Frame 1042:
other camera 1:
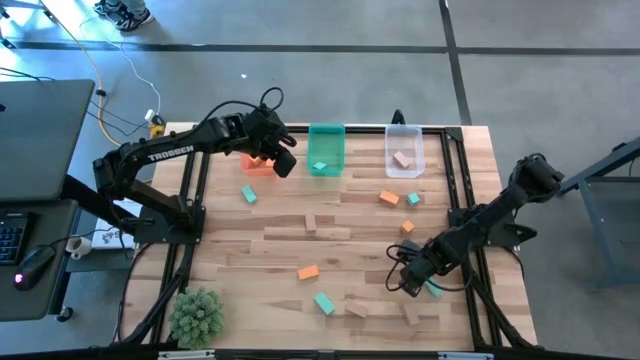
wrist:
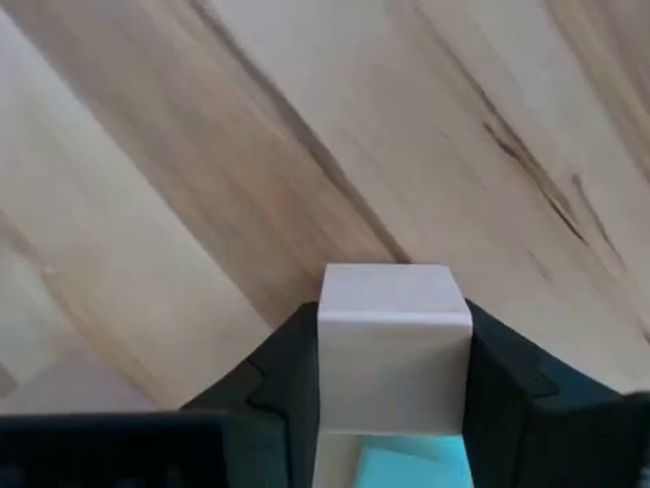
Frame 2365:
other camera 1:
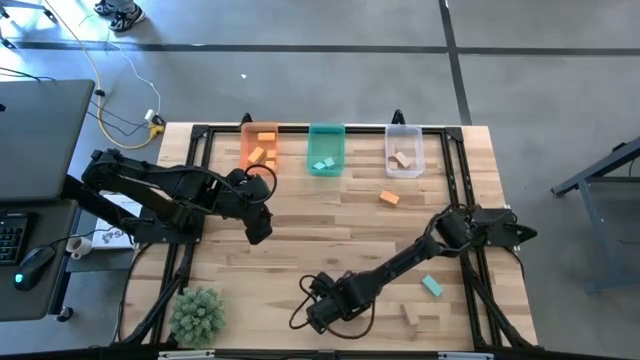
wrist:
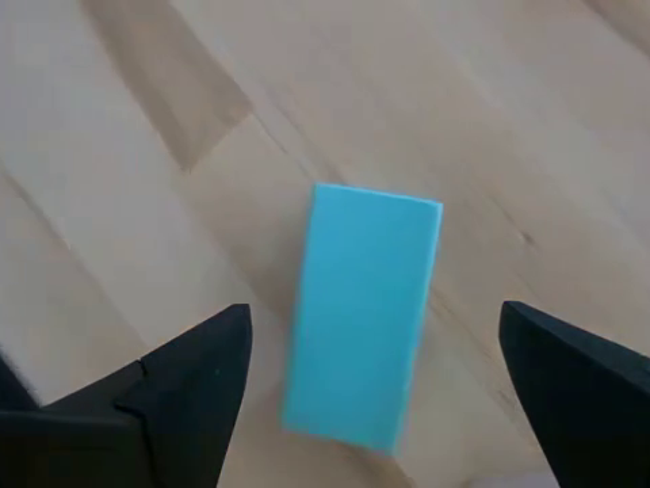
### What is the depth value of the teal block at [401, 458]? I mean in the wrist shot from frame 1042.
About 12.6 cm

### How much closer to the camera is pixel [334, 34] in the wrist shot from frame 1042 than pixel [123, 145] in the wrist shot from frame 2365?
4.3 cm

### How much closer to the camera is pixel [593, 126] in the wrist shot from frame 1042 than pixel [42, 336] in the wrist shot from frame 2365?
6.3 cm

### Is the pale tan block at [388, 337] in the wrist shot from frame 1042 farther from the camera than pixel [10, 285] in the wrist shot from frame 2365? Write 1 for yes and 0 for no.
0

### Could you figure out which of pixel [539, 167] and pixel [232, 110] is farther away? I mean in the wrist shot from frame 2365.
Pixel [232, 110]

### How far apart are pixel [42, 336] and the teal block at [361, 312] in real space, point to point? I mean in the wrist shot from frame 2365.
About 13.0 cm

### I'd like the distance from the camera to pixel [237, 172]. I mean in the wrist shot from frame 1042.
About 11.9 cm

